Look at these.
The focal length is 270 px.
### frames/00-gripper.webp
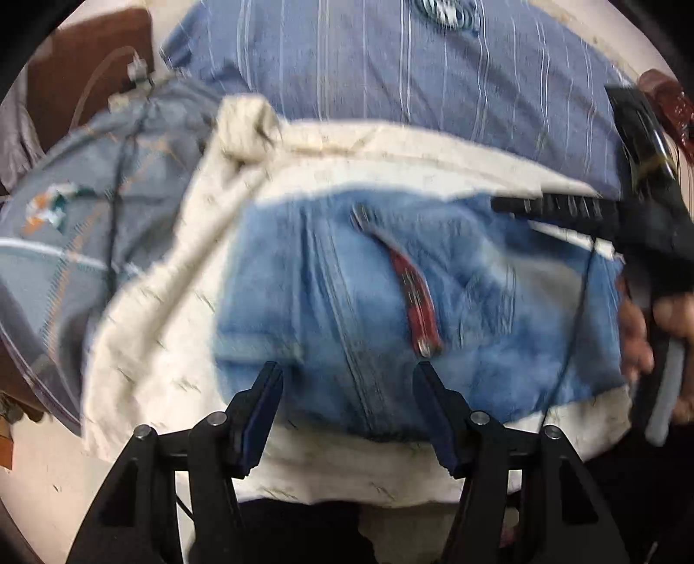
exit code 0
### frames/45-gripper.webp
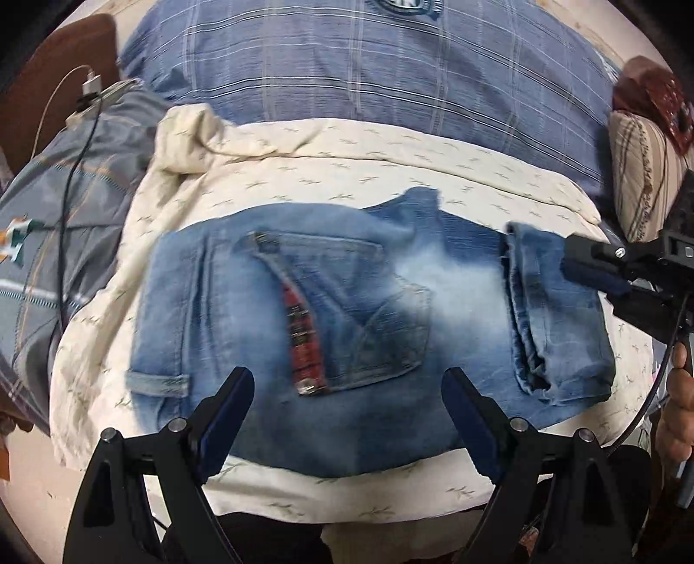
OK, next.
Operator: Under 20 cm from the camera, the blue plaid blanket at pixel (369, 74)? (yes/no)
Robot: no
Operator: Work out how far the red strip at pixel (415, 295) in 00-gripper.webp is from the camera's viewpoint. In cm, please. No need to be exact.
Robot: about 16 cm
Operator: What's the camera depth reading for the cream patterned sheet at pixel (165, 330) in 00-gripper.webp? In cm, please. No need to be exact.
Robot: about 19 cm
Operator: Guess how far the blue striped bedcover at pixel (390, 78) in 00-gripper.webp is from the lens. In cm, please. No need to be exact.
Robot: about 35 cm
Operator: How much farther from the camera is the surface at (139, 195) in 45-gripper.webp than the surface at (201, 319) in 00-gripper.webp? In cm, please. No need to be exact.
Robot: 4 cm
